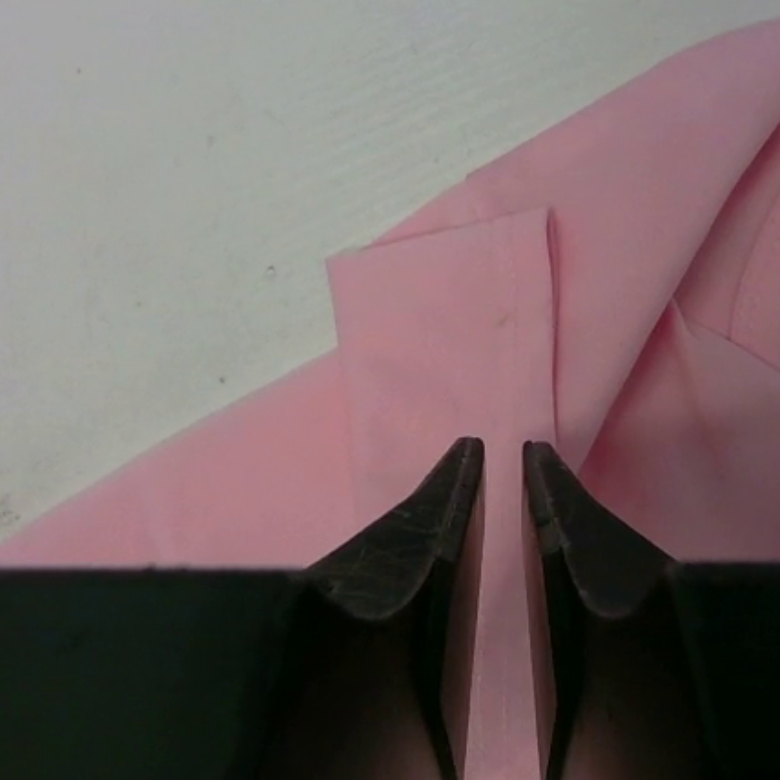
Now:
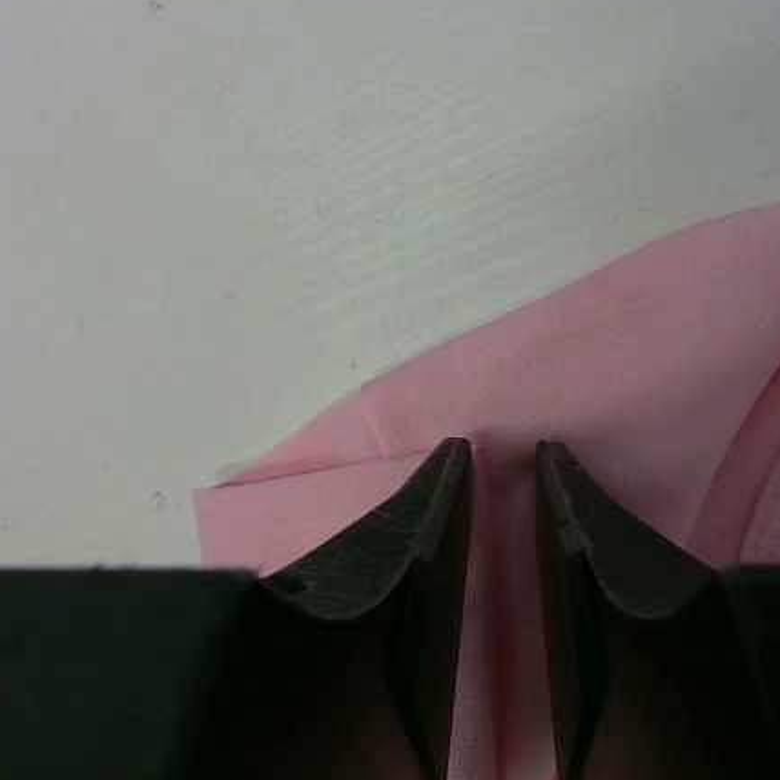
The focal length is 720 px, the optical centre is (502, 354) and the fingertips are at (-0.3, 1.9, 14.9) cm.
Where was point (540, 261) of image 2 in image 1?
[583, 78]
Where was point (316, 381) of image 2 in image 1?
[405, 174]
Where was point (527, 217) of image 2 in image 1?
[574, 47]
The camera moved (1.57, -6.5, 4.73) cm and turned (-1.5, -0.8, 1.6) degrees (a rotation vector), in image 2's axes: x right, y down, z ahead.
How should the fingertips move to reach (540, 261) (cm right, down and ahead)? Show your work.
Match in image 1: (583, 78)
Lens distortion: small
Without the rotation = (583, 78) rotated by (1.5, 0.8, -1.6) degrees = (586, 53)
Shift in y = 53 - 261 = -208 px
Pixels from centre = 53 - 354 = -301 px
Depth = (focal length · move down - pixels from centre · move ahead) / shift = (720 · (-6.5) - (-301) · 4.73) / (-208) = (-4680 - (-1423.73)) / (-208) = -3256.27 / (-208) = 15.7 cm
Right of the camera = (x - centre x) · depth / focal length = (540 - 502) · 15.7 / 720 = 0.8 cm
Down from the camera = (y - centre y) · depth / focal length = (261 - 354) · 15.7 / 720 = -2.0 cm
Offset = (right, down, depth) - fingertips = (0.8, -2.0, 15.7) - (-0.3, 1.9, 14.9) = (1.1, -3.9, 0.8) cm
Between the fingers? no
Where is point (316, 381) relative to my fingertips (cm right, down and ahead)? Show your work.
Match in image 1: (405, 174)
Lens distortion: small
Without the rotation = (405, 174) rotated by (1.5, 0.8, -1.6) degrees = (409, 157)
Shift in y = 157 - 381 = -224 px
Pixels from centre = 157 - 354 = -197 px
Depth = (focal length · move down - pixels from centre · move ahead) / shift = (720 · (-6.5) - (-197) · 4.73) / (-224) = (-4680 - (-931.81)) / (-224) = -3748.19 / (-224) = 16.7 cm
Right of the camera = (x - centre x) · depth / focal length = (316 - 502) · 16.7 / 720 = -4.3 cm
Down from the camera = (y - centre y) · depth / focal length = (381 - 354) · 16.7 / 720 = 0.6 cm
Offset = (right, down, depth) - fingertips = (-4.3, 0.6, 16.7) - (-0.3, 1.9, 14.9) = (-4.0, -1.3, 1.8) cm
Between the fingers? no
